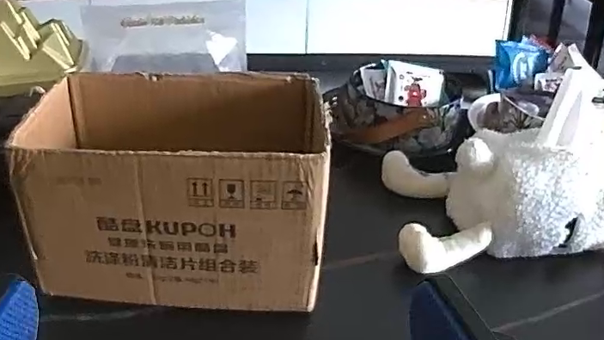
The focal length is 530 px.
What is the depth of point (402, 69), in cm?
60.4
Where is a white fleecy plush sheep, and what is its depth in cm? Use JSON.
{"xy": [543, 199], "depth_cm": 41.4}
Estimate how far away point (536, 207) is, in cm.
41.5
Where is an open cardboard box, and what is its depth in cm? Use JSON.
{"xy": [182, 190], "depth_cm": 36.0}
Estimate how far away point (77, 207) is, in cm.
37.7
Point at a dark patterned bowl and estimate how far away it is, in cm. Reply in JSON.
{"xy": [397, 112], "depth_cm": 58.4}
